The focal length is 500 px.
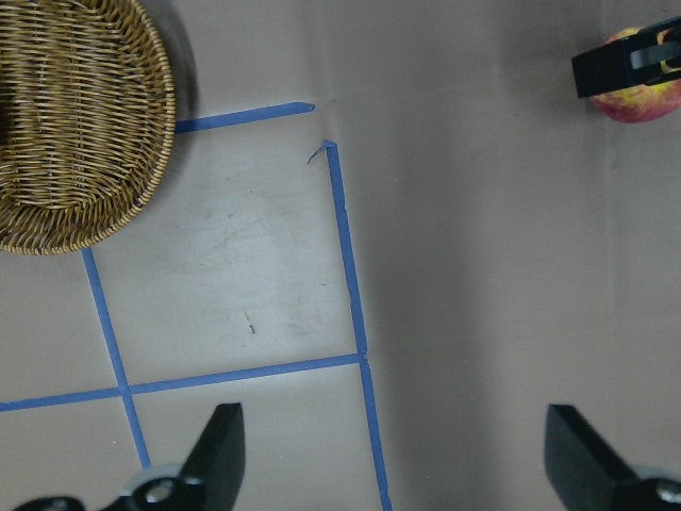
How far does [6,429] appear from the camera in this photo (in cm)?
50.5

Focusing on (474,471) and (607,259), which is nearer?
(607,259)

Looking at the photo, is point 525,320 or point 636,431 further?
point 636,431

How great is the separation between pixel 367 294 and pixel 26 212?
312 millimetres

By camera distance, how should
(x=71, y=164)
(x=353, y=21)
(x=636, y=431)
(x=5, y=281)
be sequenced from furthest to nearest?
(x=636, y=431), (x=5, y=281), (x=71, y=164), (x=353, y=21)

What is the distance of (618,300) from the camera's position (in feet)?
1.532

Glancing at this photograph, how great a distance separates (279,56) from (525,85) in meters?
0.207

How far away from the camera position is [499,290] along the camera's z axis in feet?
1.524

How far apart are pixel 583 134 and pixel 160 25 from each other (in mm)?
367

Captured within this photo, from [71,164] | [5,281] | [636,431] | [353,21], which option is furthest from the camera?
[636,431]

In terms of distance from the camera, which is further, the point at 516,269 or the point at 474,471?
the point at 474,471

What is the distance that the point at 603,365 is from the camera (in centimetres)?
48.5

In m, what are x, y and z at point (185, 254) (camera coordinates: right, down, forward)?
(-0.151, 0.000, 0.456)

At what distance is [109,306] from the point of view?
18.48 inches

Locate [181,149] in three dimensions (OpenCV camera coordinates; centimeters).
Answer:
(-14.6, -9.1, 43.1)

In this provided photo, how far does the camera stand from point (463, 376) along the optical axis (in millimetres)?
488

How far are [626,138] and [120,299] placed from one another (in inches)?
18.82

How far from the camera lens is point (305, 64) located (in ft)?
1.355

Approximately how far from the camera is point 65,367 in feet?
1.595

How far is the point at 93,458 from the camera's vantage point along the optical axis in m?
0.513

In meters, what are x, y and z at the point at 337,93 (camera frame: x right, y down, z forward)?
(-0.010, -0.136, 0.419)

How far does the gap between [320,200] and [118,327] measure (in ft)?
0.756

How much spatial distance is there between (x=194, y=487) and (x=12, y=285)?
46.1cm
